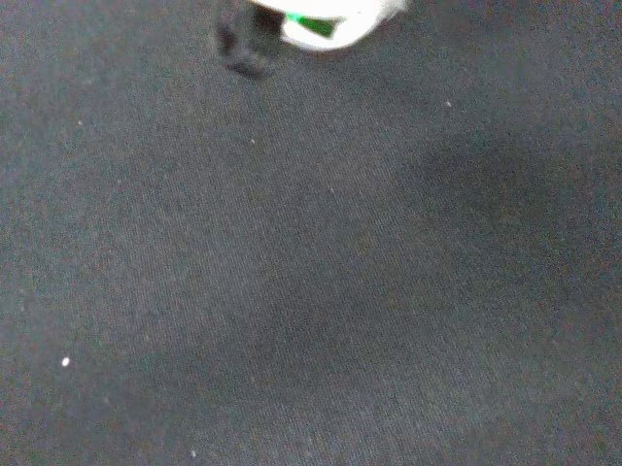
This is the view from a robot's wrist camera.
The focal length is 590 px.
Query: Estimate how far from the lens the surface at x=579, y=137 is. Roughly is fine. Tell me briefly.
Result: Somewhere near 15 centimetres.
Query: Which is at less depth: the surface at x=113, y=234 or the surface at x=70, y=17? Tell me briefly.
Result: It looks like the surface at x=113, y=234 is nearer.
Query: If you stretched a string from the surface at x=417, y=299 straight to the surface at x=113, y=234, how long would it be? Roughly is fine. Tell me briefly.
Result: approx 8 centimetres
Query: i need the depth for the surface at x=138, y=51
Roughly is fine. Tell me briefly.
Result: 17 centimetres.
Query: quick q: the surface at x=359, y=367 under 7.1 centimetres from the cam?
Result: No.
